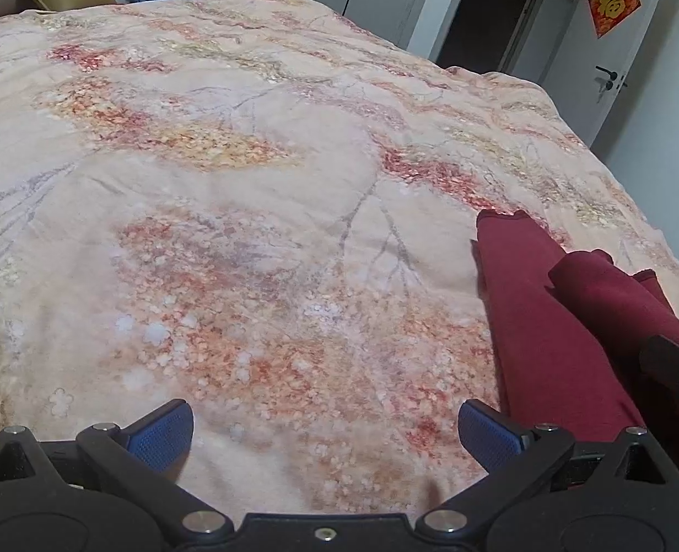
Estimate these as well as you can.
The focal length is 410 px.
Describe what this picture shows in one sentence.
A gripper with two blue-padded fingers is over a bed with a pale floral cover, with folded dark red cloth on the right and a white door in the background.

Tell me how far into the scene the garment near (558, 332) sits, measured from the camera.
22.0 centimeters

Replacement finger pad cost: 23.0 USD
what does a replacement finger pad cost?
A replacement finger pad costs 23.0 USD.

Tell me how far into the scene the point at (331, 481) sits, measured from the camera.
14.8 centimeters

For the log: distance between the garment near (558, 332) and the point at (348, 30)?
156.0 centimeters

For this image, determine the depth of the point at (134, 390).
14.7 centimeters

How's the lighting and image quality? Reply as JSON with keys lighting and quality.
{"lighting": "dim indoor", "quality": "a bit soft and grainy, but objects are recognisable"}

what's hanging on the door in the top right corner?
A red and gold paper decoration

